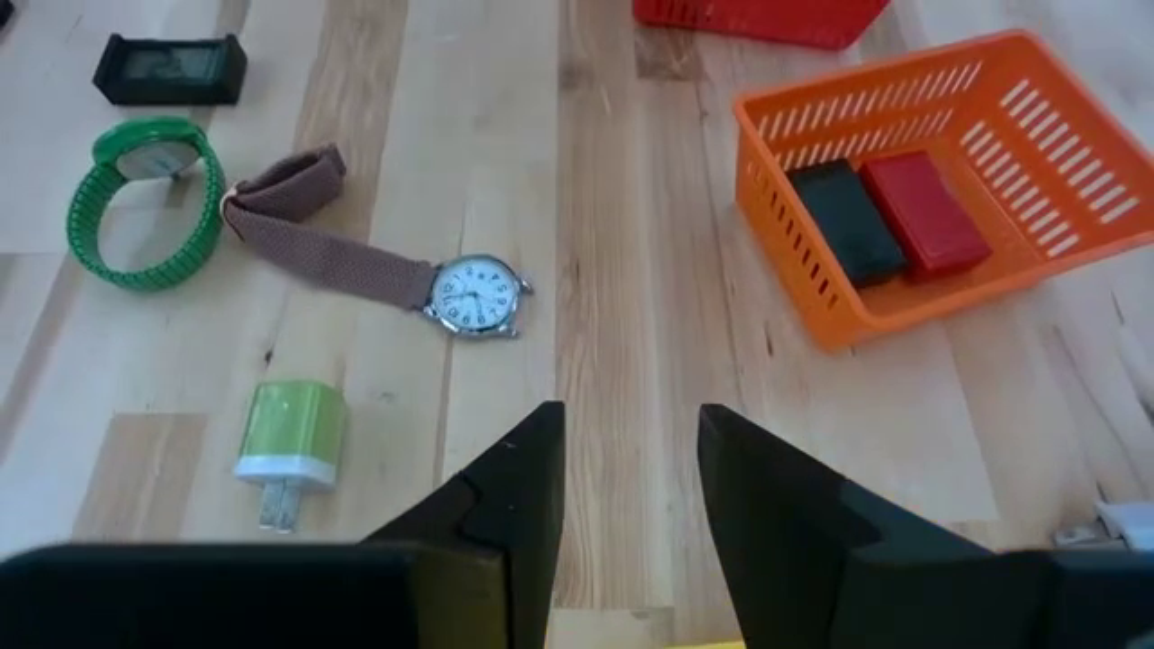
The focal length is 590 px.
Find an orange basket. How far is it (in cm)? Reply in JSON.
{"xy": [979, 101], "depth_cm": 28.5}
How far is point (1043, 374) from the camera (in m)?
0.257
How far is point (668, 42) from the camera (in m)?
0.335
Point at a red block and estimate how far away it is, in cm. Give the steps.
Pixel: (927, 219)
Endpoints: (898, 155), (954, 272)
Apparent size = sqrt((954 - 898)^2 + (272 - 155)^2) = 130 px
Actual size: about 6.3 cm
Distance from the camera = focal length * actual size / apparent size = 590 * 6.3 / 130 = 28.6 cm
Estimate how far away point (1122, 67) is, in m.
0.342
